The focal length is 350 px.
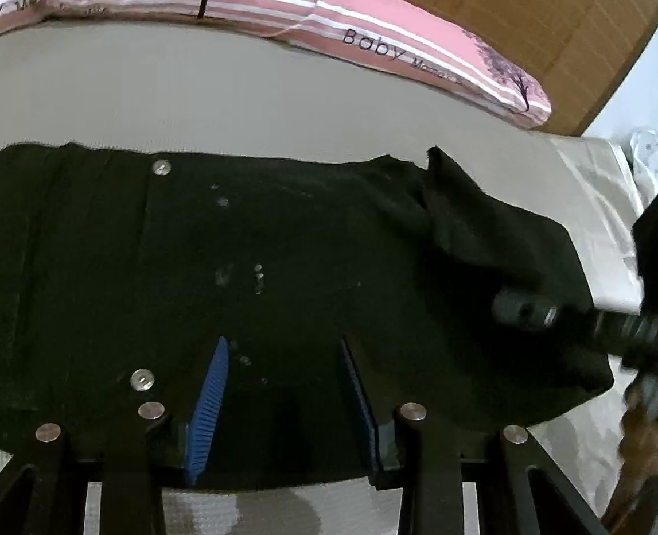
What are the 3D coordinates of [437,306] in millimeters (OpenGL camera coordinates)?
(74, -27, -230)

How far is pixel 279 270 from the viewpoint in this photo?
19.4 cm

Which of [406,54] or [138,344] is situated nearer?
[138,344]

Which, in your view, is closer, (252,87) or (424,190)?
(424,190)

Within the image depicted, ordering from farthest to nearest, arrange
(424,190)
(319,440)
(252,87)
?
(252,87), (424,190), (319,440)

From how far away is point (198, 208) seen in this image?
17.7cm

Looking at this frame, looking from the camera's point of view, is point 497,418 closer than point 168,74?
Yes

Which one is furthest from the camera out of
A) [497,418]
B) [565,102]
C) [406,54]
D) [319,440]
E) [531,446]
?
[565,102]

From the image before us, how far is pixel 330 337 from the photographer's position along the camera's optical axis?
0.19 m

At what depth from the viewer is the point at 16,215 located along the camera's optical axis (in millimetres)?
118

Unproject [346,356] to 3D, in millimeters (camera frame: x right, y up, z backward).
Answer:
(6, -28, -109)

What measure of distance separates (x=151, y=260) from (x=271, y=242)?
0.223 ft

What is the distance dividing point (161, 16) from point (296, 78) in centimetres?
20.3

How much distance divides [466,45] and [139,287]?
0.61 metres

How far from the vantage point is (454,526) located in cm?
4.8

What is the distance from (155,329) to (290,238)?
0.09 metres

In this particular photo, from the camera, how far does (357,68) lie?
436mm

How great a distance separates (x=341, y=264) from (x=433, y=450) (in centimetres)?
15.4

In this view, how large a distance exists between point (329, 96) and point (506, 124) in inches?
16.68

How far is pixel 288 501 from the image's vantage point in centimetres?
14.4

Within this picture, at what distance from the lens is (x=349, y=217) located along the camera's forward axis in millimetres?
230

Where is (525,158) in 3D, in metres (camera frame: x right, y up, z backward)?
(0.342, 0.179, -0.518)

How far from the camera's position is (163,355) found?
14.3 cm
